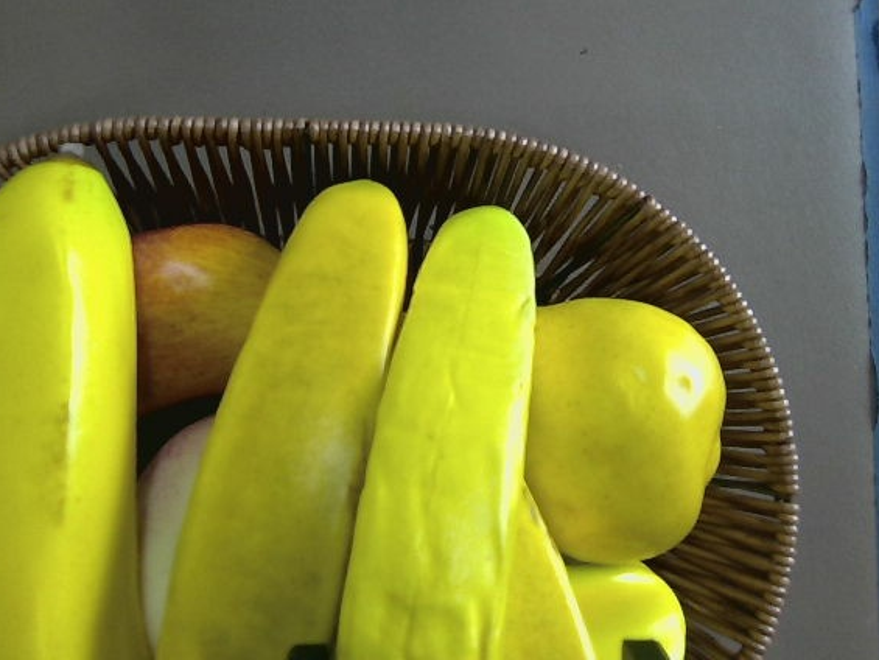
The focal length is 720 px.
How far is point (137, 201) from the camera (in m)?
0.238
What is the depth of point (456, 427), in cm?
15.0
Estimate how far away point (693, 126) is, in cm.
26.8
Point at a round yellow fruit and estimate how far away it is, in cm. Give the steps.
Pixel: (629, 391)
Endpoints: (615, 562), (635, 303)
Span in the image = √((635 - 615)² + (562 - 303)²) = 260 px
Actual span ≈ 7.3 cm
Depth = focal length · actual span / span in the image = 720 · 7.3 / 260 = 20.2 cm
